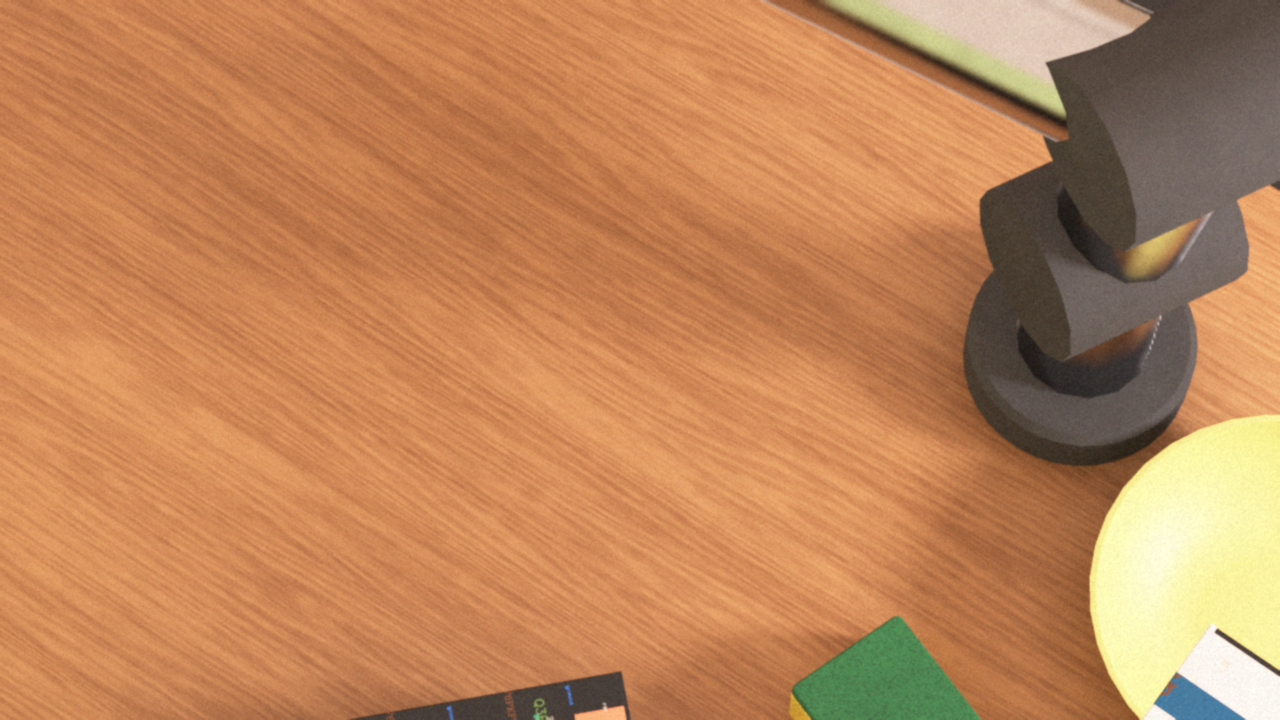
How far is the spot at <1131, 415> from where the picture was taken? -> Estimated at 1.79 m.
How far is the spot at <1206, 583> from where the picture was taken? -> Estimated at 1.79 m.
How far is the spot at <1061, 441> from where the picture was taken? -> Estimated at 1.79 m.
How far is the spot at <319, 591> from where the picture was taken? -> Estimated at 1.79 m.
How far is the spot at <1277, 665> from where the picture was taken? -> Estimated at 1.77 m.
